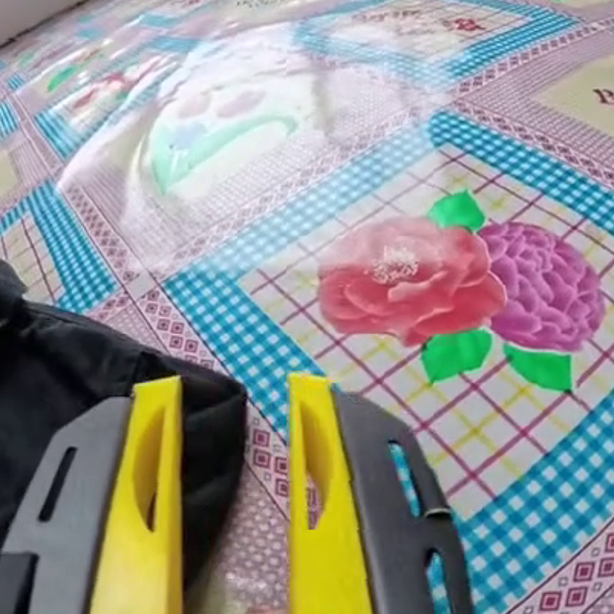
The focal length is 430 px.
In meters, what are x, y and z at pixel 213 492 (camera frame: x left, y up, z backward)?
(0.043, -0.085, -0.186)

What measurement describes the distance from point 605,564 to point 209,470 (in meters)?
0.191

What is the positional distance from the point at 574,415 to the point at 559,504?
0.045 m

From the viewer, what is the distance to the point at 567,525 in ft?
0.529

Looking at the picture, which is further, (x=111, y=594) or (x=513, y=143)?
(x=513, y=143)

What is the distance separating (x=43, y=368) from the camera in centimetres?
25.1

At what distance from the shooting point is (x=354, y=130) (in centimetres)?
36.0

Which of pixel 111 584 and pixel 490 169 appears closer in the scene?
pixel 111 584

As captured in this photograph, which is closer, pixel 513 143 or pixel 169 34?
pixel 513 143

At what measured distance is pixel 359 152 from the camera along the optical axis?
340 millimetres

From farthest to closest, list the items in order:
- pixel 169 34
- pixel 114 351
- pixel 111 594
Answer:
pixel 169 34, pixel 114 351, pixel 111 594

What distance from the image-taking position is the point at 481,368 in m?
0.216

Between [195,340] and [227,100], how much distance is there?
30.6 centimetres

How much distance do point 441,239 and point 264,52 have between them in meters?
0.384

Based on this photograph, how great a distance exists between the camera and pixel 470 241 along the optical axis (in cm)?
26.6

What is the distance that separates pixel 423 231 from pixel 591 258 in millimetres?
106

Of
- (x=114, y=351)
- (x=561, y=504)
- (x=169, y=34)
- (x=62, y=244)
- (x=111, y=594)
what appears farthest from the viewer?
(x=169, y=34)

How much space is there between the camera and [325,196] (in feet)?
1.041

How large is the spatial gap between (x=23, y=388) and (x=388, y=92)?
1.277 ft

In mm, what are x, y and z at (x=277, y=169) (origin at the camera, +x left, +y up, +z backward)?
(21, 112, -350)

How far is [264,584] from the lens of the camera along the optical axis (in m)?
0.172

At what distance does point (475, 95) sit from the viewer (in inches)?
14.27

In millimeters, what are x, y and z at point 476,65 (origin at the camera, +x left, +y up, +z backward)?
(-171, 242, -394)
